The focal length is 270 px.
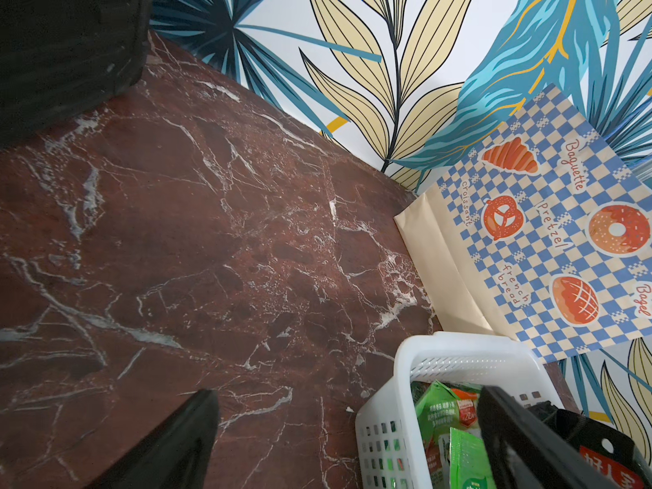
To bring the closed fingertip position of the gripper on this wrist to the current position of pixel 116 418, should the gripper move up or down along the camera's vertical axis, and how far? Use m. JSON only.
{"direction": "down", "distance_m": 0.051}

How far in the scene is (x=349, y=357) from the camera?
296 mm

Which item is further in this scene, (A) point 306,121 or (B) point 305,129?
(A) point 306,121

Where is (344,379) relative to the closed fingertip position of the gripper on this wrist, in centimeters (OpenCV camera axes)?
(1.2, 7.9, 18.4)

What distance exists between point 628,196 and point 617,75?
41.2 centimetres

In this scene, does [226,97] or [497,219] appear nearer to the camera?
[497,219]

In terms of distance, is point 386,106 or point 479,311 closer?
point 479,311

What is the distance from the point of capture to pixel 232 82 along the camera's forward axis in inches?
16.48

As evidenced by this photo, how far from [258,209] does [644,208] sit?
1.285 feet

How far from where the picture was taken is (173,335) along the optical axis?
0.718ft

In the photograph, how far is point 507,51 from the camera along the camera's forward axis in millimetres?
431

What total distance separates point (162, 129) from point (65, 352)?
21.7cm

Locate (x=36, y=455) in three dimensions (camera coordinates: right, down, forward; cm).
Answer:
(-15.2, 10.5, 15.9)

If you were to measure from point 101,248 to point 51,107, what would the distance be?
0.342ft

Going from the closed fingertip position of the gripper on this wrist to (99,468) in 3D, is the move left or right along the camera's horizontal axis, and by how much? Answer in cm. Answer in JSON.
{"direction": "left", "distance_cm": 13.6}

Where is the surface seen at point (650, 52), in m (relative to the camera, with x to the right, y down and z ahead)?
(0.571, -0.317, 0.434)

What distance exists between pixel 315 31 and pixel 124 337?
16.84 inches

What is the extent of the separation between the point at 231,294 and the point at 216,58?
36.0cm

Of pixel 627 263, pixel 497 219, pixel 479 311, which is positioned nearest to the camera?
pixel 627 263

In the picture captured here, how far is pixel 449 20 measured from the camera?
398mm

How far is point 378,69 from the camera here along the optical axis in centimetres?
44.7

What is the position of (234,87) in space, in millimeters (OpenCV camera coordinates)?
(-132, -216, 416)

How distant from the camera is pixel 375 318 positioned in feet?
1.14

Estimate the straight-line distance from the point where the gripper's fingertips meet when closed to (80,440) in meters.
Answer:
0.17

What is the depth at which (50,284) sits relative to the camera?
0.644ft

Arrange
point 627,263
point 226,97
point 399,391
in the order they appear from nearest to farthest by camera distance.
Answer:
point 399,391
point 627,263
point 226,97

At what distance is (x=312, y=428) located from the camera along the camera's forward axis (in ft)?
0.79
